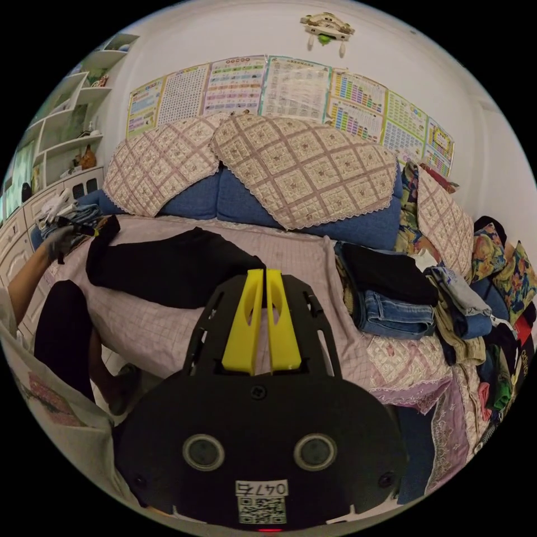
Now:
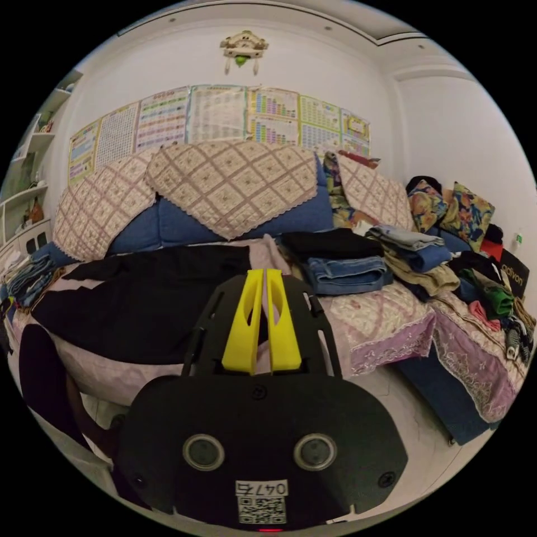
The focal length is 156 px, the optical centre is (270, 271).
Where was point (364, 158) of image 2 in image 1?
[444, 178]
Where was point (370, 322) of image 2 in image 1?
[395, 371]
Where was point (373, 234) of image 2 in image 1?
[434, 275]
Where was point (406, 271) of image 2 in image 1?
[448, 329]
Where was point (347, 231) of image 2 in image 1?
[409, 263]
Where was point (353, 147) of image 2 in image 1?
[434, 162]
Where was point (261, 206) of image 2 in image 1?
[330, 203]
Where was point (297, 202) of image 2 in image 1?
[368, 210]
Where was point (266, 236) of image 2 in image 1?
[326, 238]
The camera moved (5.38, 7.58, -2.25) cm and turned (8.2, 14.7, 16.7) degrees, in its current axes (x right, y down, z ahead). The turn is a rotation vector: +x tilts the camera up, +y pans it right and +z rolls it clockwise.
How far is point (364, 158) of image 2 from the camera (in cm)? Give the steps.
Match in image 1: (444, 178)
Lens distortion: too large to triangulate
Depth ≈ 97.8 cm
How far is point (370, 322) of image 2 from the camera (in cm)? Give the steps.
Match in image 1: (395, 371)
Lens distortion: too large to triangulate
Depth ≈ 35.1 cm
